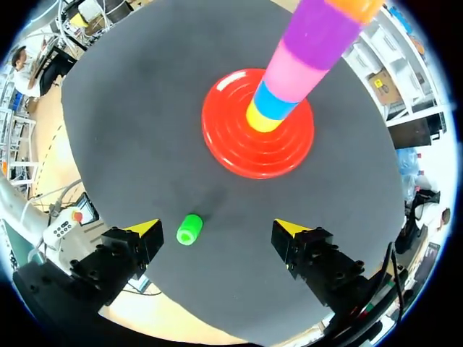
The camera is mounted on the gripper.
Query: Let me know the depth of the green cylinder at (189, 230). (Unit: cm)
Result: 17.1 cm, roughly.
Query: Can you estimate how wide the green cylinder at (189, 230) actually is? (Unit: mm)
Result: It's about 28 mm across.
